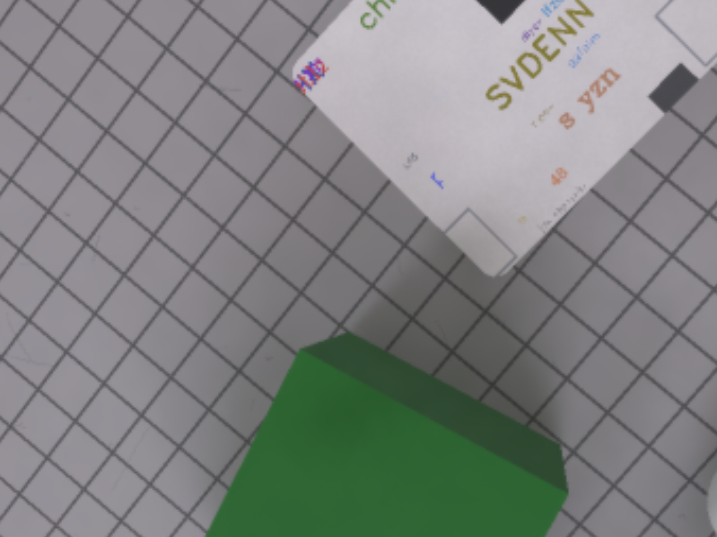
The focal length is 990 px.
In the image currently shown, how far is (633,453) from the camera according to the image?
0.174m

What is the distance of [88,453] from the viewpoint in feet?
0.630

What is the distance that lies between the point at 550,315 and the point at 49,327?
0.314ft

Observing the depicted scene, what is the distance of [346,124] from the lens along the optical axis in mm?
182

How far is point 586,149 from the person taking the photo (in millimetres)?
175

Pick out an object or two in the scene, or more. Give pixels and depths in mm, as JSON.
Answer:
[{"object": "card", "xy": [558, 24], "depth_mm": 176}]

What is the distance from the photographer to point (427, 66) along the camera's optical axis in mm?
180

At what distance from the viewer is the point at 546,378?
177mm

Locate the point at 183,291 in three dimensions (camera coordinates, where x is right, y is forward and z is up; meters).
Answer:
(-0.033, 0.188, -0.005)

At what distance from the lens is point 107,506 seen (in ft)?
0.628

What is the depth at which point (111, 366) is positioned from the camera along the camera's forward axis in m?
0.191

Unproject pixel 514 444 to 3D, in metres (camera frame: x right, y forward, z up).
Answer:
(0.025, 0.154, -0.028)
